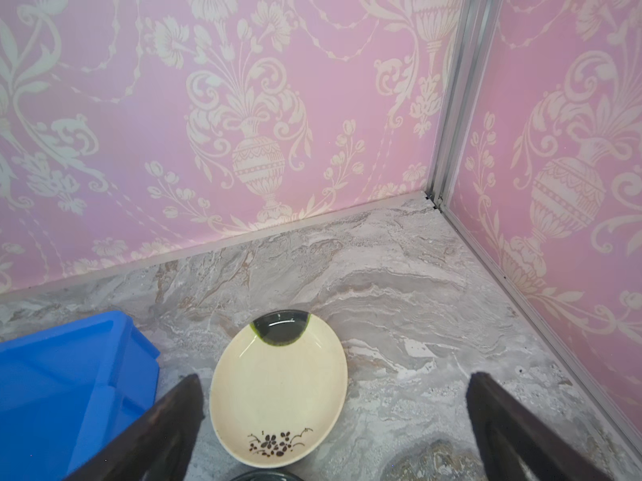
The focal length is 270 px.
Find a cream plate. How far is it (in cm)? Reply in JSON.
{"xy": [279, 383], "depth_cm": 31.2}
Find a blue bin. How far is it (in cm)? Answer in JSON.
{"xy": [46, 393], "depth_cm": 30.9}
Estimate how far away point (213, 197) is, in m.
0.446
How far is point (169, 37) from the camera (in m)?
0.307
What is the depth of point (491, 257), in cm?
45.2
